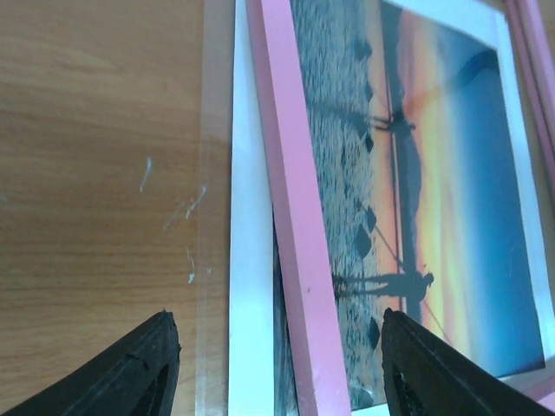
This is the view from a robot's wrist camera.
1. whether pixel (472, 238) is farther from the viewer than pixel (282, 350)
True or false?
true
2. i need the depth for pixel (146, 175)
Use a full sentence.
The camera is separated from pixel (146, 175) by 17.4 cm.
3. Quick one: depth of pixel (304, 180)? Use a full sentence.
The camera sees pixel (304, 180) at a depth of 18.7 cm.
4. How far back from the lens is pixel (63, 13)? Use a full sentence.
Pixel (63, 13) lies at roughly 17.0 cm from the camera.
